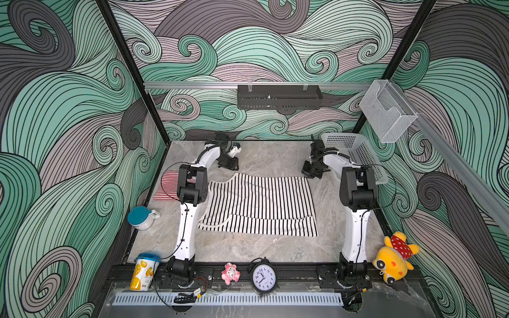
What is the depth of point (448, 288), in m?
0.658
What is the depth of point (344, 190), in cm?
61.9
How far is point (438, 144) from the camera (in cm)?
66.7
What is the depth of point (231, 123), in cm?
116.8
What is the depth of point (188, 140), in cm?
124.5
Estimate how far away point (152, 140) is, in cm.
111.4
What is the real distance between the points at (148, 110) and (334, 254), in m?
1.160
